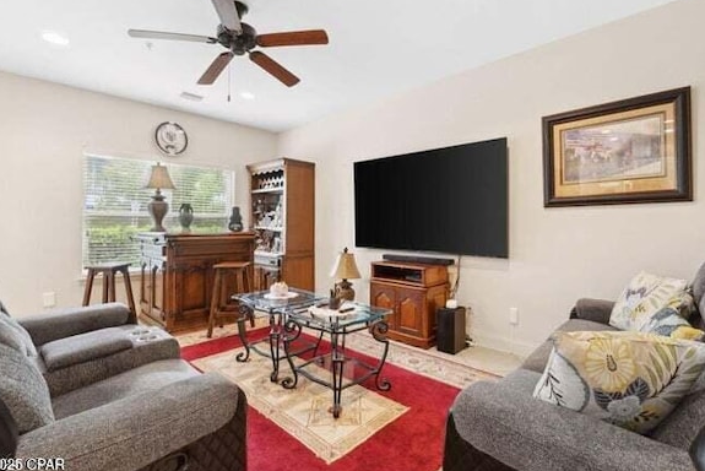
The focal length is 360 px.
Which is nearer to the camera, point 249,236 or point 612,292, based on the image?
point 612,292

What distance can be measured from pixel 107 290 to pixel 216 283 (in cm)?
120

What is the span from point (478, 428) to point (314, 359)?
1790mm

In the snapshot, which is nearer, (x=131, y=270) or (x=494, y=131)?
(x=494, y=131)

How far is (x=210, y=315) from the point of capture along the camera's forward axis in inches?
146

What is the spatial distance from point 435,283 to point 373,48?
2156 millimetres

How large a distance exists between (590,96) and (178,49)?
3.31 m

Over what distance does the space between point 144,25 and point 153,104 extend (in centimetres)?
197

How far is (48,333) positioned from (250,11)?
7.59ft

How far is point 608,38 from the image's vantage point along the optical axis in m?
2.50

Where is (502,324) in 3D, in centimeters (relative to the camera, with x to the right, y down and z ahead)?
(134, 79, 315)

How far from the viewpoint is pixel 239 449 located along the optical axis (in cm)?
127

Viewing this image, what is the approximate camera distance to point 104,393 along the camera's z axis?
155 cm

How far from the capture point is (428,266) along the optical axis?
3320 millimetres

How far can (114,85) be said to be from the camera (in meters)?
3.80

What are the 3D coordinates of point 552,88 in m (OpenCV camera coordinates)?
(1.63, -1.19, 2.79)

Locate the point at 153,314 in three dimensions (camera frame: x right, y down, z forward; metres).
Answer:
(-2.20, 0.88, 4.08)

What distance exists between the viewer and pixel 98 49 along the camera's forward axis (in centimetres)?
302

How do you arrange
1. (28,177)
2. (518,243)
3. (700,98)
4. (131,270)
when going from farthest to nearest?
(131,270), (28,177), (518,243), (700,98)

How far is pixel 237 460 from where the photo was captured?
1.25m

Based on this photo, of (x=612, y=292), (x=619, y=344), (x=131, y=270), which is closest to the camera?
(x=619, y=344)

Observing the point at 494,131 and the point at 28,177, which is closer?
the point at 494,131

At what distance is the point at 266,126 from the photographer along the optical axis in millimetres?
5344
